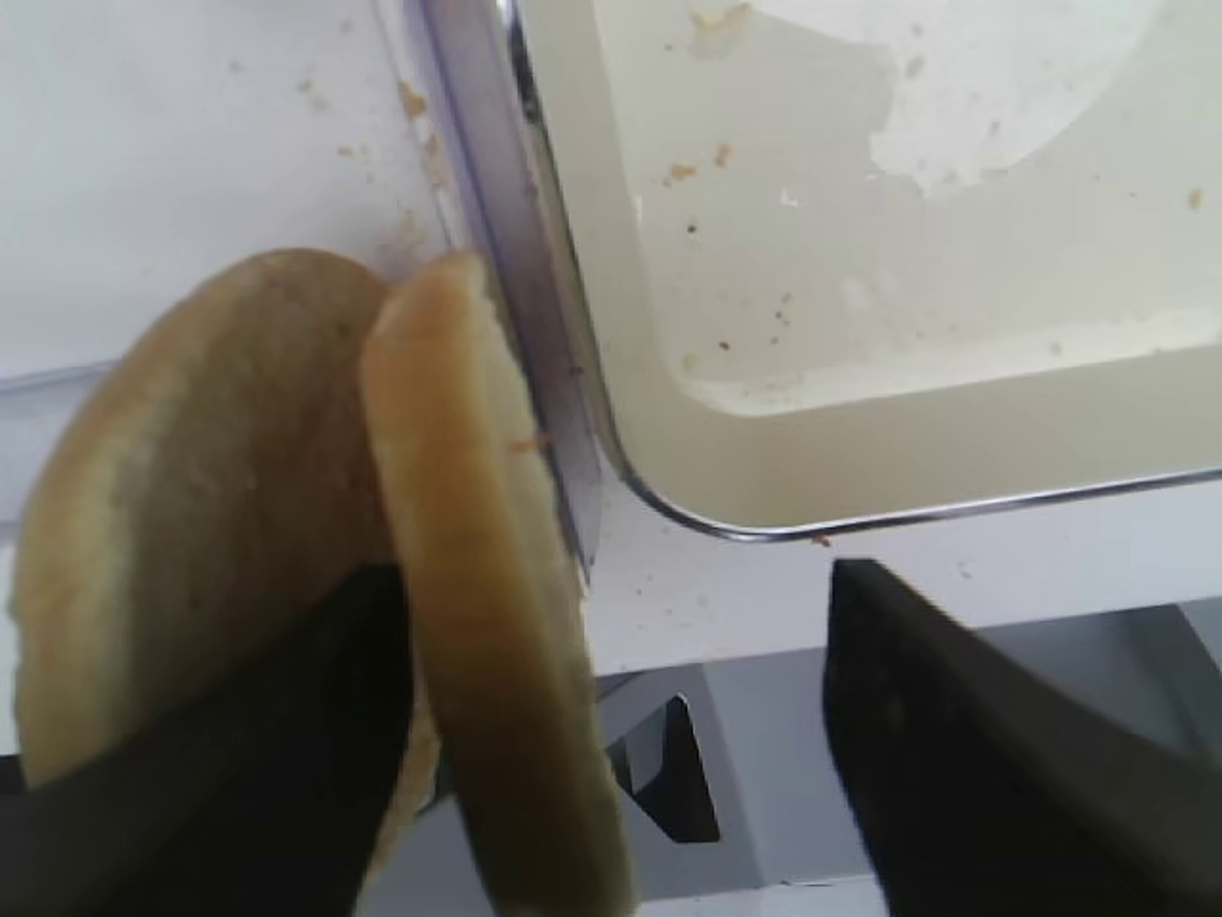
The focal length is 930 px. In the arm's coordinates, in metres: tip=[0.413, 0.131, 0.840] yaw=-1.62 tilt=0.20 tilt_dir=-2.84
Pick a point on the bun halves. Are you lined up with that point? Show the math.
Bun halves: pixel (464, 612)
Spot straight below the gripper: (621, 630)
Gap right in the image ≈ -0.017 m
Gap up in the image ≈ 0.026 m
Image right, in the arm's axes = (cos(yaw), sin(yaw)) = (cos(-1.62), sin(-1.62)) = (-0.049, -0.999)
Image up, in the arm's axes = (-sin(yaw), cos(yaw)) = (0.999, -0.049)
Move = gap right * image right + gap up * image up = -0.017 * (-0.049, -0.999) + 0.026 * (0.999, -0.049) = (0.027, 0.016) m
New position = tip + move = (0.413, 0.131) + (0.027, 0.016) = (0.440, 0.147) m
Length of the move = sqrt(0.027^2 + 0.016^2) = 0.031 m
Lined up (within 0.02 m)? 0.031 >= 0.02, so no
